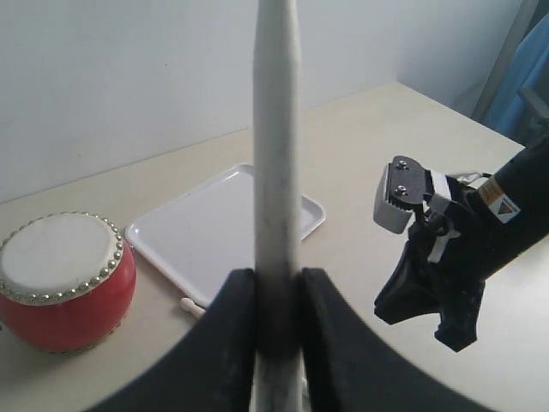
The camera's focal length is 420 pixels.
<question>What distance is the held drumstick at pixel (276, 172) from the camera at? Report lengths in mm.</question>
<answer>approximately 108 millimeters</answer>
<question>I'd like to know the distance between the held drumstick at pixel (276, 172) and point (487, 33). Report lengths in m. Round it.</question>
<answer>approximately 1.39 meters</answer>
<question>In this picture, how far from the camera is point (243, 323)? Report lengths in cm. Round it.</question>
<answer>approximately 9 centimeters</answer>
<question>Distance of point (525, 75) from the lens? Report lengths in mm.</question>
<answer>approximately 1583 millimeters</answer>
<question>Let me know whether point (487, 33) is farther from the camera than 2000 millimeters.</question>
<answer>no</answer>
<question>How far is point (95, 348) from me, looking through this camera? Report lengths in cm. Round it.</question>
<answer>approximately 47 centimeters</answer>
